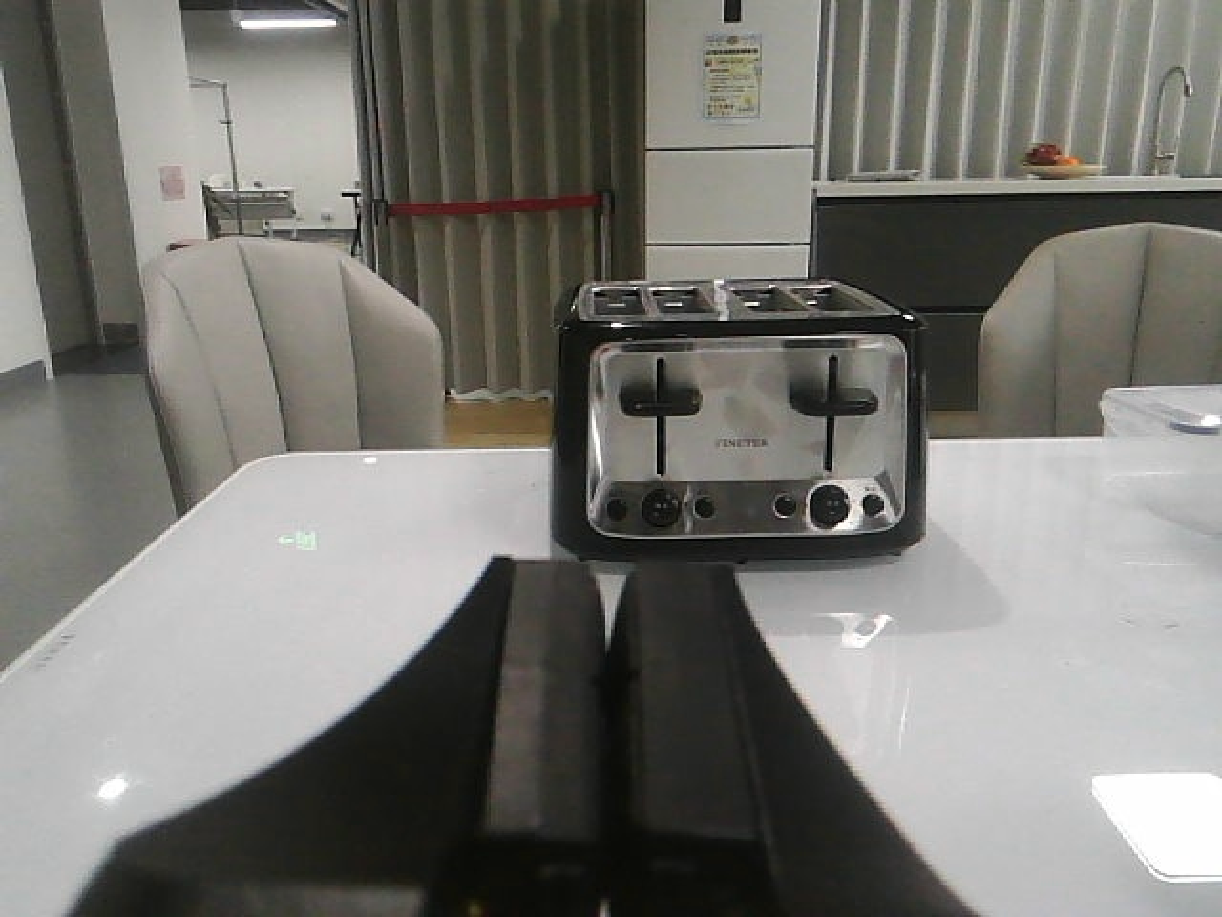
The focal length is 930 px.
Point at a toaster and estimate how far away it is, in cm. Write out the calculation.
Location: (739, 421)
Edges: (554, 419), (923, 419)
Span in the image = 923 - 554 = 369 px
Physical span ≈ 24.7 cm
Distance = focal length × physical span / span in the image = 930 × 24.7 / 369 = 62.3 cm
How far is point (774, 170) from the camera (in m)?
2.981
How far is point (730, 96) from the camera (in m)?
2.928
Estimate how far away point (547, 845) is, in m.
0.072
